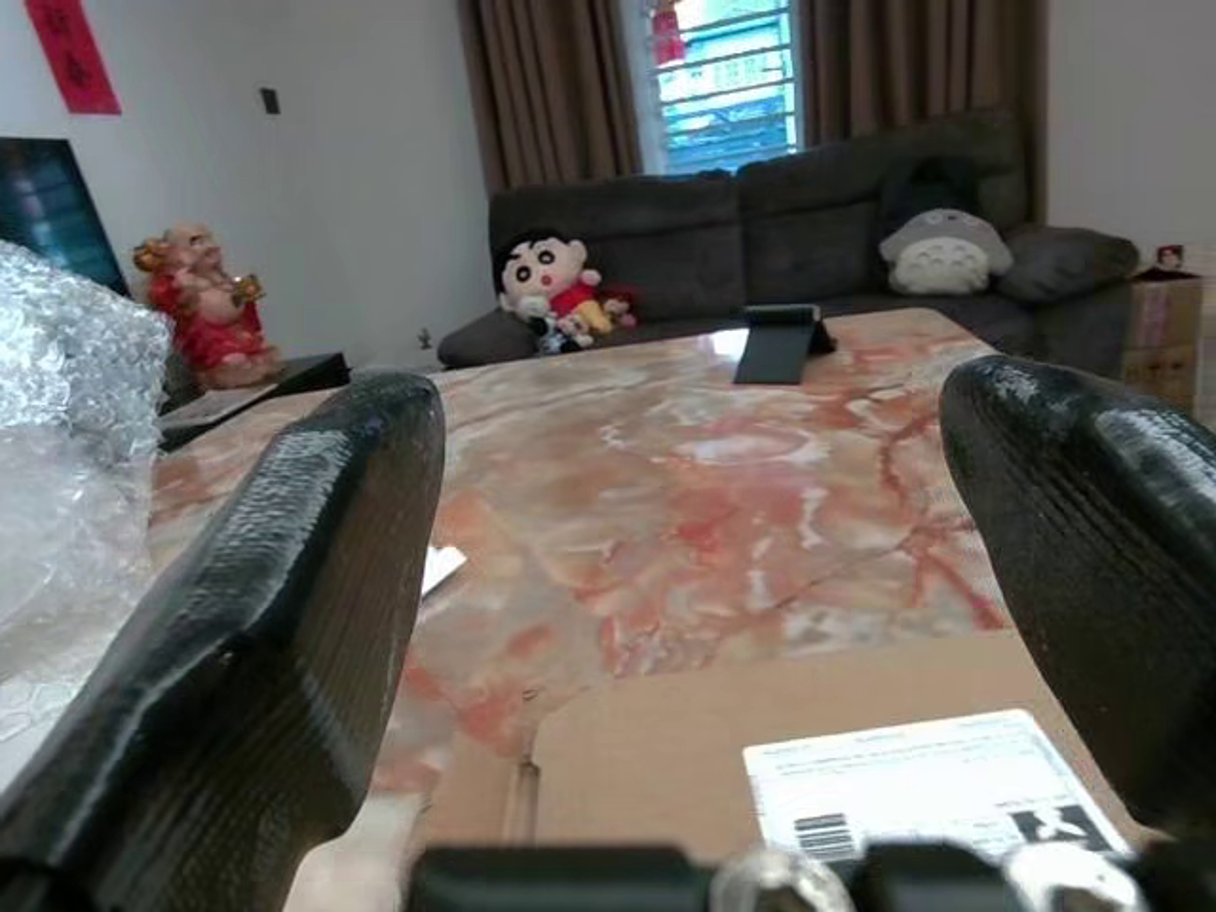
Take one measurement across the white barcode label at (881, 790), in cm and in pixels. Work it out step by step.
Physical span ≈ 10.2 cm
Edge pixels: (754, 796), (1077, 781)
Apparent span = √((1077 − 754)² + (796 − 781)²) = 323 px
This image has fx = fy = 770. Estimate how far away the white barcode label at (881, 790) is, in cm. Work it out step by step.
Depth = focal length × physical span ÷ apparent span = 770 × 10.2 ÷ 323 = 24.3 cm
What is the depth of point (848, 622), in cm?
35.9
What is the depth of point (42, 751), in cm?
5.3
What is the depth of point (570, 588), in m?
0.432
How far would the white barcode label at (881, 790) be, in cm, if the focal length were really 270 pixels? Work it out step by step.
Depth = focal length × physical span ÷ apparent span = 270 × 10.2 ÷ 323 = 8.5 cm
